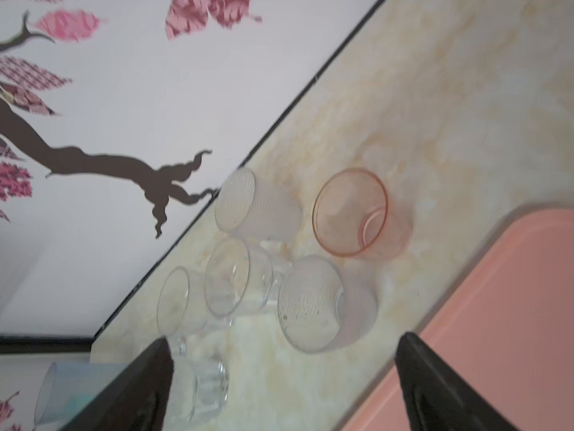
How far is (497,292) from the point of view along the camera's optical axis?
0.700ft

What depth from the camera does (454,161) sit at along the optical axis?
0.842ft

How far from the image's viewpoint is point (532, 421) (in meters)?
0.187

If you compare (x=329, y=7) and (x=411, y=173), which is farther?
(x=329, y=7)

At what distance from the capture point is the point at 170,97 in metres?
0.439

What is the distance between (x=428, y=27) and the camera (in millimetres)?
314

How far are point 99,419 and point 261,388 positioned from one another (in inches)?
12.59

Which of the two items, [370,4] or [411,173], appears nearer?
[411,173]

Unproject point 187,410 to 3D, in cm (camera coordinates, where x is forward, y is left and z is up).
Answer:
(33.2, 11.8, -21.2)

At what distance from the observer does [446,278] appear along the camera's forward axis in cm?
23.8

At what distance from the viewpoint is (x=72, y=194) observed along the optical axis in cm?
50.6

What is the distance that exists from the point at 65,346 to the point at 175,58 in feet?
2.702

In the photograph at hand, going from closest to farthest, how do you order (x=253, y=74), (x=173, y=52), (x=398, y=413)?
1. (x=398, y=413)
2. (x=173, y=52)
3. (x=253, y=74)

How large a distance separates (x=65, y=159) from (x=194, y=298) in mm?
340

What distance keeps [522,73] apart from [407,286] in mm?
207

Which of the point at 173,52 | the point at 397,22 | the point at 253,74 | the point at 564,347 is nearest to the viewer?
the point at 564,347

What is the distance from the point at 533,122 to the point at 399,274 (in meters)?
0.164

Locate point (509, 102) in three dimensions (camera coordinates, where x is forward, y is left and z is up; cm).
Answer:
(23.8, -20.0, 9.6)

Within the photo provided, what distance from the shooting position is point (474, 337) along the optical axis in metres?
0.217

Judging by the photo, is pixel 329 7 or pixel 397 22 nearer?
pixel 397 22

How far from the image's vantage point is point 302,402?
0.989 feet

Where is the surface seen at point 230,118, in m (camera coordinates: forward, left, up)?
(0.491, 0.106, 0.171)

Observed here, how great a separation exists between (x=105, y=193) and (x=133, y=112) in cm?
17.9
